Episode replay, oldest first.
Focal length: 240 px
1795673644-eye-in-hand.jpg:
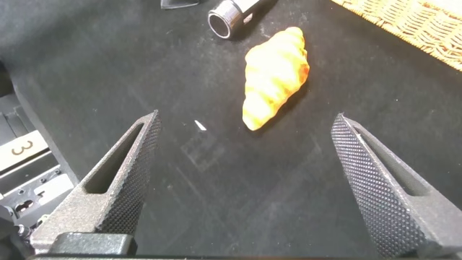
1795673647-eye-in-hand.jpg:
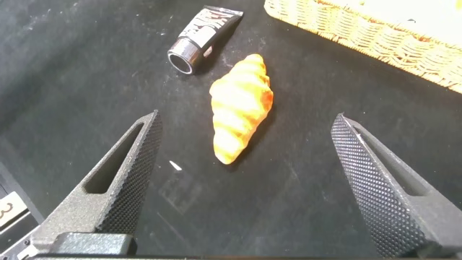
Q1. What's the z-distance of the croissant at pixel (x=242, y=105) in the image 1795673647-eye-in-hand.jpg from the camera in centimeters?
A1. Maybe 28.7 centimeters.

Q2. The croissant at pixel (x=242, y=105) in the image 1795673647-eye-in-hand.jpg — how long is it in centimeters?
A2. Estimated 11.7 centimeters.

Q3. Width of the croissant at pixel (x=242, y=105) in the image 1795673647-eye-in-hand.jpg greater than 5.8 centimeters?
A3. Yes.

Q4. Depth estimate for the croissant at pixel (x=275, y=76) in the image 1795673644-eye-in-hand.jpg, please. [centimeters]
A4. It's about 28.8 centimeters away.

